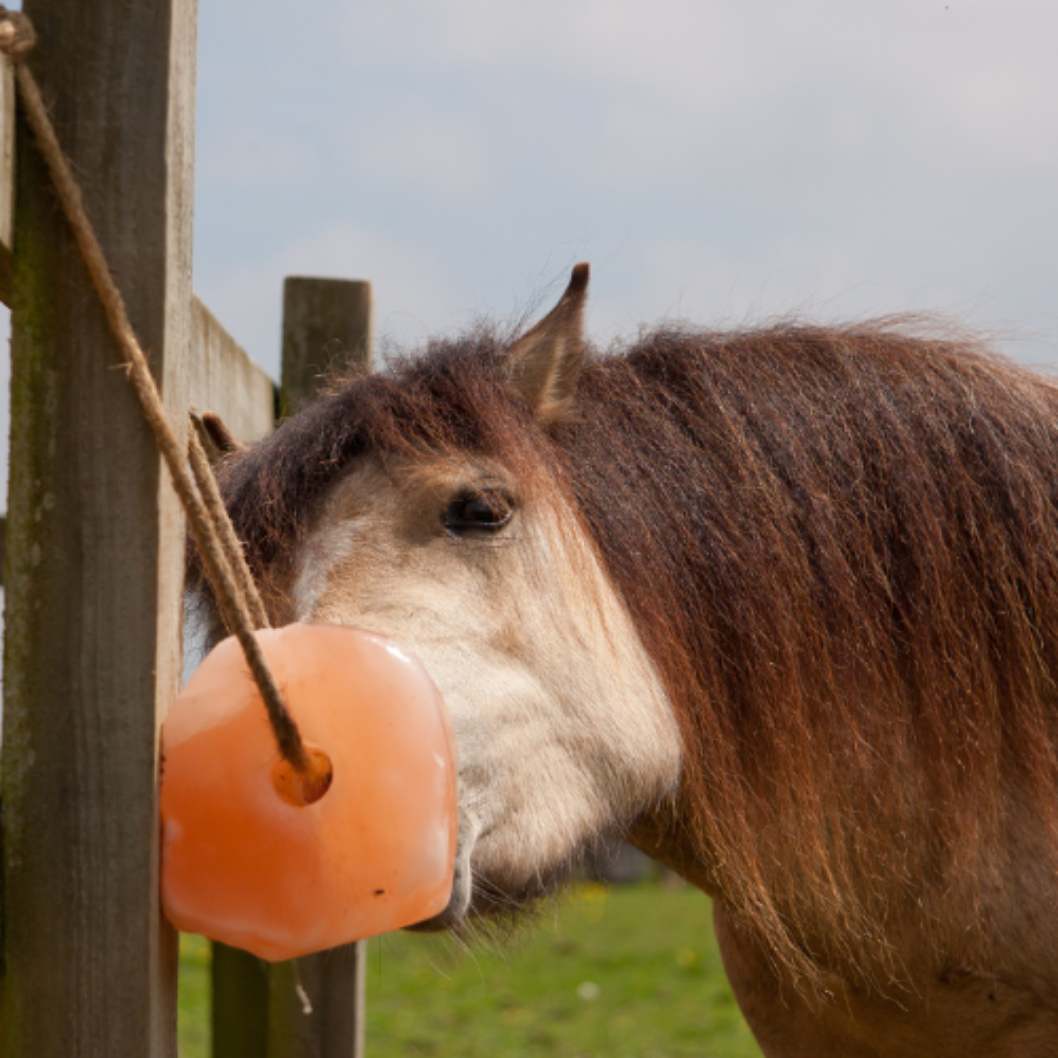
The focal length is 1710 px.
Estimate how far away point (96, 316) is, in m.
0.901
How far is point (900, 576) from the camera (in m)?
1.242
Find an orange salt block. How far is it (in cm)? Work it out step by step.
Location: (271, 819)
Edges: (242, 946), (377, 637)
Apparent span = √((377 − 242)² + (946 − 637)²) = 337 px
Real span ≈ 18.0 cm
Depth = focal length × real span ÷ apparent span = 1710 × 18.0 ÷ 337 = 91.3 cm
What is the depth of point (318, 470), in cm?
116.7
